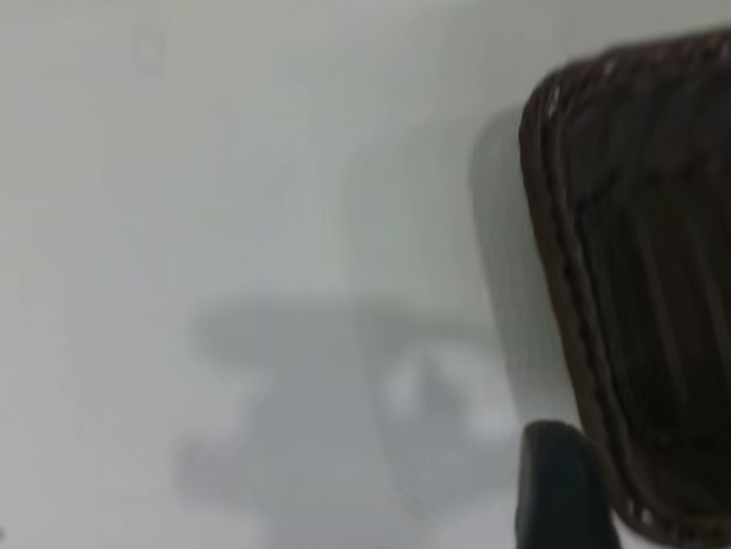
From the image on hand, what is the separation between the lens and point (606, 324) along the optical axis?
1.452ft

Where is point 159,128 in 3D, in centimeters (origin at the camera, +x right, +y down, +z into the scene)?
(-9.8, -7.0, 46.3)

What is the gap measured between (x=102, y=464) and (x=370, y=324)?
5.42 inches

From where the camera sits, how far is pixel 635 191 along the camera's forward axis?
0.45 metres

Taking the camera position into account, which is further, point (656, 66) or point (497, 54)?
point (497, 54)

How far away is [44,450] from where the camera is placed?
44.5 centimetres

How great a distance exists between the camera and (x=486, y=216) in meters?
0.46

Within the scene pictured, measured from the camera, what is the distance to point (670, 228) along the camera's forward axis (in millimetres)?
450

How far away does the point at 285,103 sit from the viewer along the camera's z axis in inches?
18.32

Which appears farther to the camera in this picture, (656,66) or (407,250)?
(407,250)

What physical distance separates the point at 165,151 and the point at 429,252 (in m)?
0.14

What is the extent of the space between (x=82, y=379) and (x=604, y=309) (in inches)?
9.57

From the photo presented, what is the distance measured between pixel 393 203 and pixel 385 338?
0.07 metres

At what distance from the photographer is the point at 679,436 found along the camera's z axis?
43.7 cm

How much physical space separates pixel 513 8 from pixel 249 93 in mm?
136

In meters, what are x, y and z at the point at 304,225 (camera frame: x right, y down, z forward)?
(-0.029, -0.023, 0.459)

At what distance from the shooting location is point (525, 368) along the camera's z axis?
45.3 cm

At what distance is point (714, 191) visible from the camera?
1.484ft

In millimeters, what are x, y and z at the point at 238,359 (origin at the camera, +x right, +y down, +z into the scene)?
(-60, 40, 451)

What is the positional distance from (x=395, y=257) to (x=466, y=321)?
0.05 meters

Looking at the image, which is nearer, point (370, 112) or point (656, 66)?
point (656, 66)
